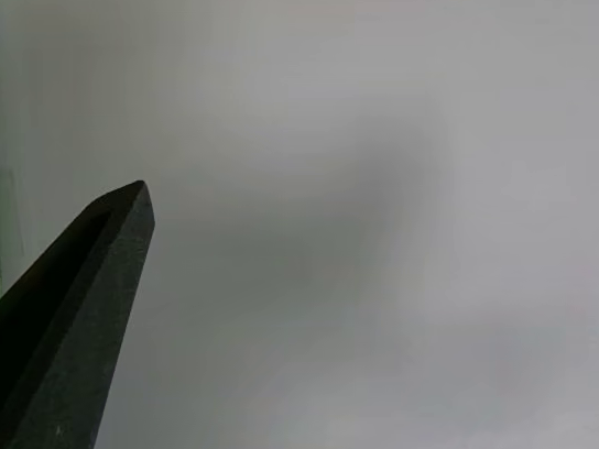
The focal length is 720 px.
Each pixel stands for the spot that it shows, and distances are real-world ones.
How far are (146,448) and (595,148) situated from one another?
7.21 inches

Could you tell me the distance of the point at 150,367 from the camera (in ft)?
0.78

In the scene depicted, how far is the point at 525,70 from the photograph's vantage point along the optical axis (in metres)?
0.25

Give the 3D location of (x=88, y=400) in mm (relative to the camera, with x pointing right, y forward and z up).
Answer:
(-27, 93, -22)

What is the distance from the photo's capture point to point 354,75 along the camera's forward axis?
0.814 ft

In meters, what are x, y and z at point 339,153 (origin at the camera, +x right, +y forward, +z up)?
(0.014, 0.245, 0.024)

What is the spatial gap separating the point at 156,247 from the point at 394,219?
0.262ft

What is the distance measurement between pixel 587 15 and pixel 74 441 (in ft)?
0.76

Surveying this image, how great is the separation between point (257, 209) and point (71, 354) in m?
0.16

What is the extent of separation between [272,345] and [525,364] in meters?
0.09

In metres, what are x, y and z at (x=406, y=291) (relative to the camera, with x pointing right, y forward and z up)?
(0.037, 0.239, -0.023)

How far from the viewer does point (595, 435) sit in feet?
0.77

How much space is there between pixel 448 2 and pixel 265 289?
120mm

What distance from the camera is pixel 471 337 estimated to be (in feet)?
0.78

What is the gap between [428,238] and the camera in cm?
24.1

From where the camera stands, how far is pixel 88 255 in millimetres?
100

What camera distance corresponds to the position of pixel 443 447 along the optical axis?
23.3 centimetres

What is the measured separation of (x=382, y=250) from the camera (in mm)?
241
